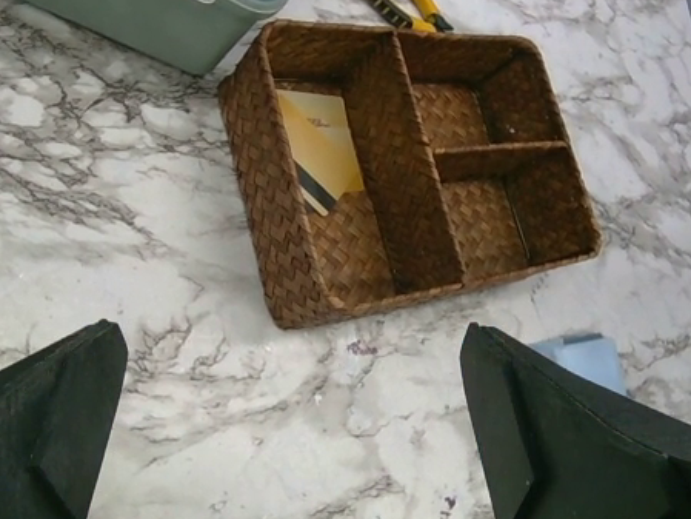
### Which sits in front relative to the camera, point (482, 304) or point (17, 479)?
Point (17, 479)

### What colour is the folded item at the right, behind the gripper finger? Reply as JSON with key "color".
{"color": "light blue"}

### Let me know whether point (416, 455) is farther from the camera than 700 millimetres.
Nope

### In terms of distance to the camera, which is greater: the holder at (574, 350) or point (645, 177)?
Point (645, 177)

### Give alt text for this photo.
A divided brown basket holding yellowish cards sits on a marble-patterned surface between two dark gripper fingers.

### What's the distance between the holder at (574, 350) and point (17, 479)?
506 millimetres

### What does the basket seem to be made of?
Woven plant fibre

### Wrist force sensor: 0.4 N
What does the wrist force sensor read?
The wrist force sensor reads 0.4 N.

